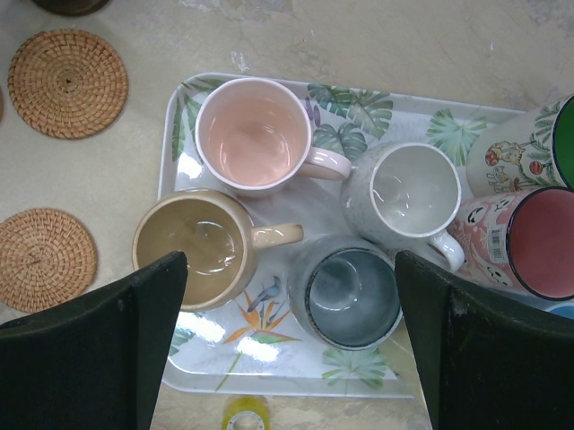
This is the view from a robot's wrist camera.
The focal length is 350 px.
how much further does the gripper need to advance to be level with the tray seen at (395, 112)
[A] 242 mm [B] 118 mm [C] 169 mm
A

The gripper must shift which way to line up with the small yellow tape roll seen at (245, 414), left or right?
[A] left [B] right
A

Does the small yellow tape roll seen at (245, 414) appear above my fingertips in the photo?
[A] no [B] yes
A

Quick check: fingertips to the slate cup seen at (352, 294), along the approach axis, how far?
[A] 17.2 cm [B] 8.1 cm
B

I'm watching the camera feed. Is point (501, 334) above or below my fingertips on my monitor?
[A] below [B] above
A

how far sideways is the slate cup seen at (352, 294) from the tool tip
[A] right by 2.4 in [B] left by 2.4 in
A

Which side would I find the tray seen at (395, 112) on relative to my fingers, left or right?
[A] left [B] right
B

